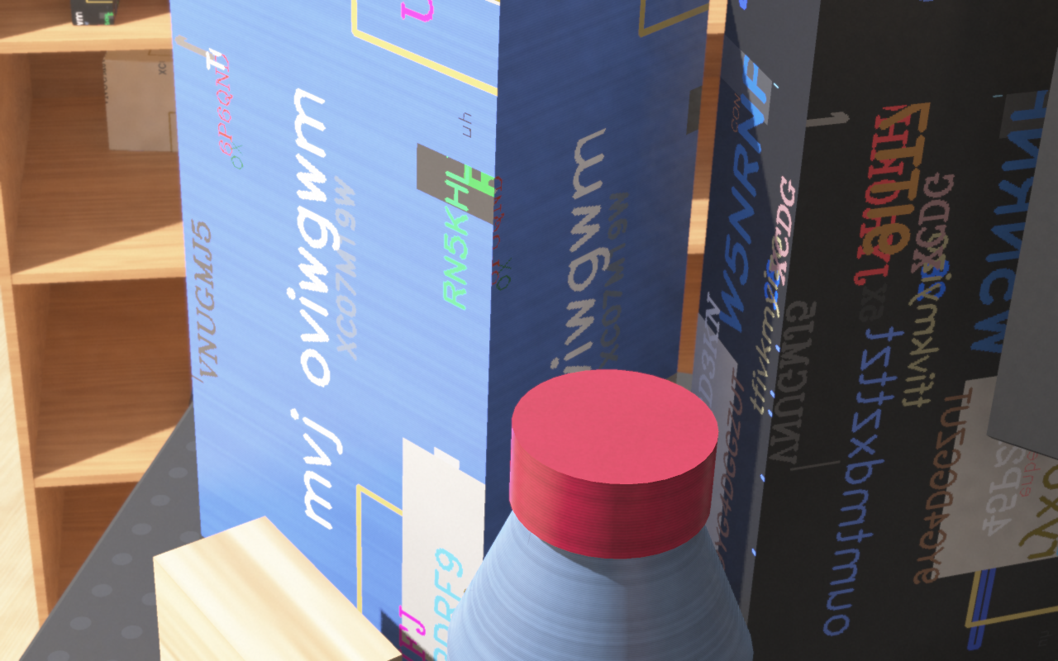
**Question:** Point <564, 325> and point <163, 482>: which one is nearer to the camera?
**Answer:** Point <564, 325> is in front.

**Question:** Can you tell how far point <880, 113> is from the camera? I need it in mm.
**Answer:** It's about 360 millimetres away.

**Question:** What's the z-distance of point <180, 325> from the camera? I need it in mm.
**Answer:** It's roughly 1651 millimetres from the lens.

